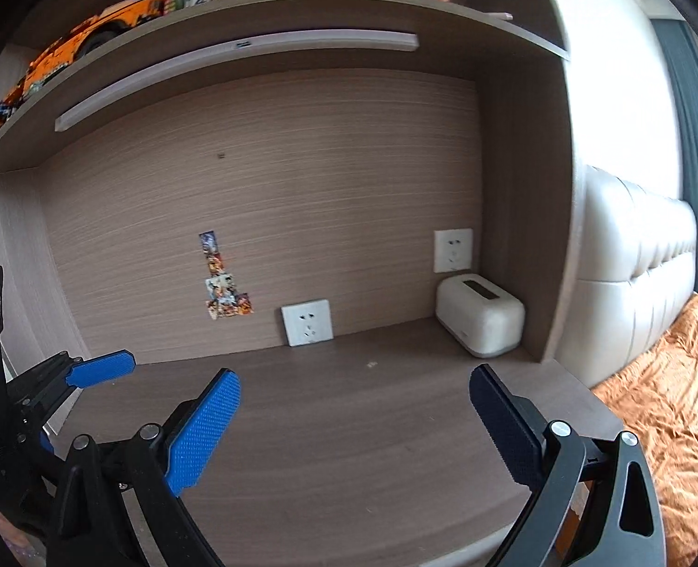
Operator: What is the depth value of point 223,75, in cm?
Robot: 31.3
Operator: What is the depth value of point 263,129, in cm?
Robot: 39.3
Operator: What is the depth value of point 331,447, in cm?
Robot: 31.6
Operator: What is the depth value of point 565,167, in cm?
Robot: 29.0
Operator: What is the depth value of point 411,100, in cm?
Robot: 41.7
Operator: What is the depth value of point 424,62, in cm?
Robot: 34.5
